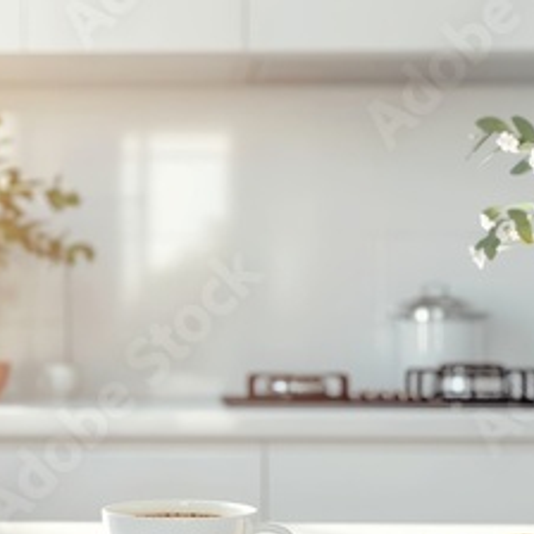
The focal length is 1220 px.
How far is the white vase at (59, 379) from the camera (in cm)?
288.1
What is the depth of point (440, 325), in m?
2.811
